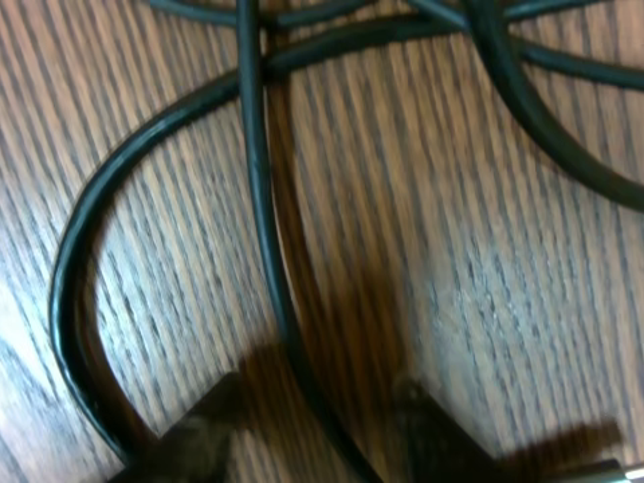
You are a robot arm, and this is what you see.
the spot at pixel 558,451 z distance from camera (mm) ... 100
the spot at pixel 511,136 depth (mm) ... 87
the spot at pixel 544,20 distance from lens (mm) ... 84
